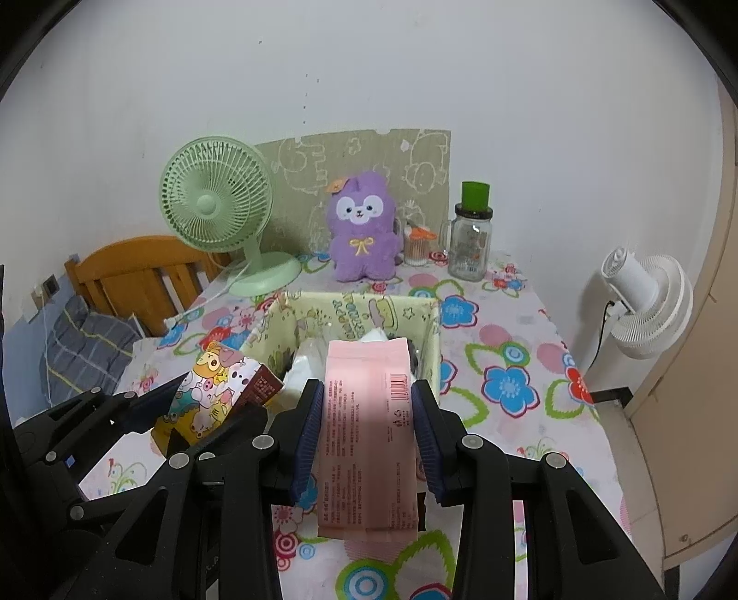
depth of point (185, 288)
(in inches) 28.7 inches
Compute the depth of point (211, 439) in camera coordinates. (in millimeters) 96 millimeters
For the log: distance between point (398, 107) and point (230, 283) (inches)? 19.7 inches
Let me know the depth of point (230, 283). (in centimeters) 54.4 centimeters
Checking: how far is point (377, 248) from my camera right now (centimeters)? 51.6 centimeters
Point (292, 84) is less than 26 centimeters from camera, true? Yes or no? no
